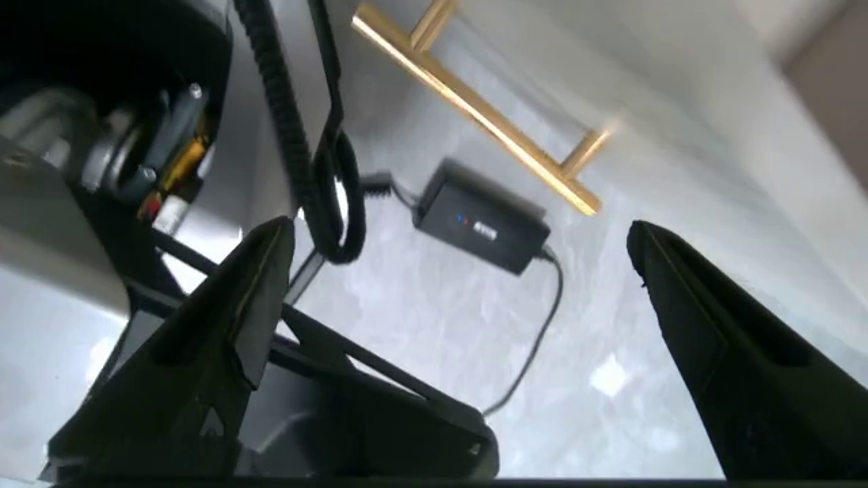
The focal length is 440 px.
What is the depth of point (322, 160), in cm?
46.9
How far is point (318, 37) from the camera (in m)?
0.40
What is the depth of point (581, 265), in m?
0.87
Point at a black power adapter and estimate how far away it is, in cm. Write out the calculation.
Pixel: (468, 214)
Opposite edges: (425, 190), (541, 248)
Size in the image = sqrt((541 - 425)**2 + (248 - 190)**2) = 130 px
Physical size ~ 24.7 cm
Distance = focal length * physical size / size in the image = 440 * 24.7 / 130 = 83.6 cm
